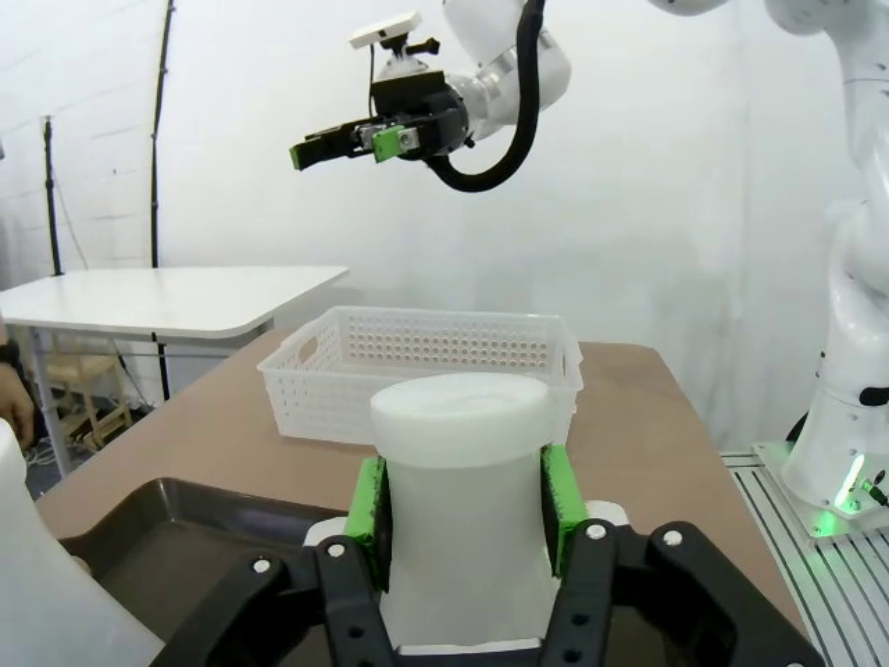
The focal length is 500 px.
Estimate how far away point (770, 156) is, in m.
1.178
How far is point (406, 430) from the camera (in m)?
0.121
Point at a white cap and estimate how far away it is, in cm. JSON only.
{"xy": [461, 420], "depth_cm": 11.7}
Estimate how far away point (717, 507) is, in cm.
34.5
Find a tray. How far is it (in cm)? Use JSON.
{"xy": [168, 542], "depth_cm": 30.3}
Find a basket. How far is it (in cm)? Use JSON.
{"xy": [350, 353], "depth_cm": 63.1}
